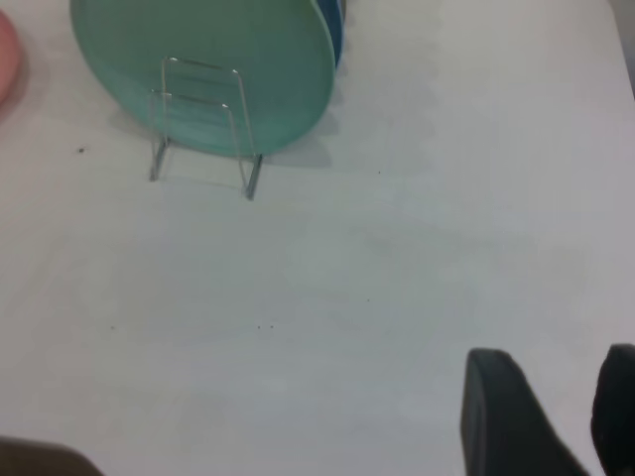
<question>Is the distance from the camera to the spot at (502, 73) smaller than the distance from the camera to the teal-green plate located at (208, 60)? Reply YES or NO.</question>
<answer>NO</answer>
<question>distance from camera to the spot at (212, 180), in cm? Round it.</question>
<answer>Looks like 52 cm.</answer>
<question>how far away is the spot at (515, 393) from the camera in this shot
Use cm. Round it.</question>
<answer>Maybe 10 cm.</answer>
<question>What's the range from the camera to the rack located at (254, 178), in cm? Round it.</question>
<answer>Looks like 52 cm.</answer>
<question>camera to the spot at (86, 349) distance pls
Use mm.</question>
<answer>I'd say 434 mm.</answer>
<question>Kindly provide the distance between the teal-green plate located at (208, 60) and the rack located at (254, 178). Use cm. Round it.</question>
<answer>Around 11 cm, point to point.</answer>
